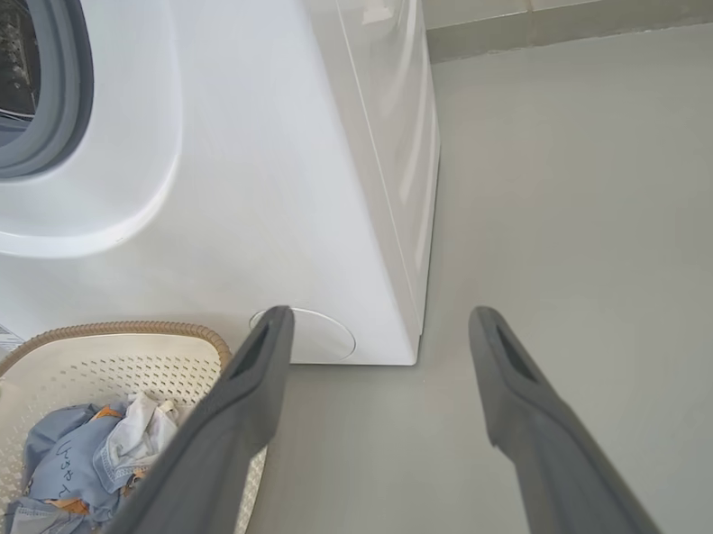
depth reading for the spot at pixel (x=317, y=47) - 0.220 m
the spot at pixel (x=288, y=294) camera depth - 0.398 m
distance camera to the spot at pixel (x=618, y=174) - 0.574 m
farther from viewpoint the spot at pixel (x=467, y=260) vs the spot at pixel (x=327, y=488) - The spot at pixel (x=467, y=260)
camera depth of the spot at pixel (x=35, y=294) - 0.473 m
point-to-point distance the spot at pixel (x=35, y=294)–the spot at pixel (x=467, y=260) - 0.490 m
depth to the spot at pixel (x=448, y=341) - 0.491 m
